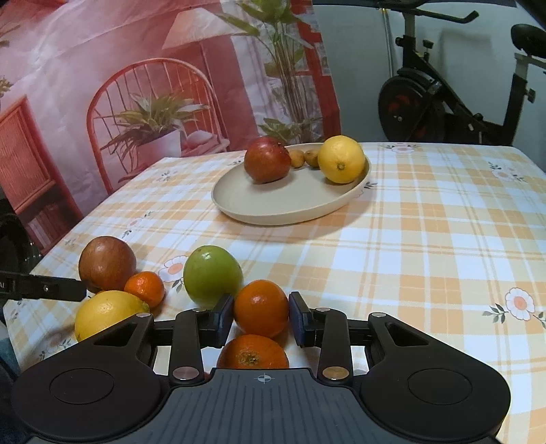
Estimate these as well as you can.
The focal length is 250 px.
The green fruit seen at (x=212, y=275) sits 17.1 centimetres from the camera.
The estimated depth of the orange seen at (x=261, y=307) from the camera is 13.0 centimetres.
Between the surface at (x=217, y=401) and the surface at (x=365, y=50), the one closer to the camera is the surface at (x=217, y=401).
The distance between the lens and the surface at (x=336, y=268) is 19.6 centimetres.
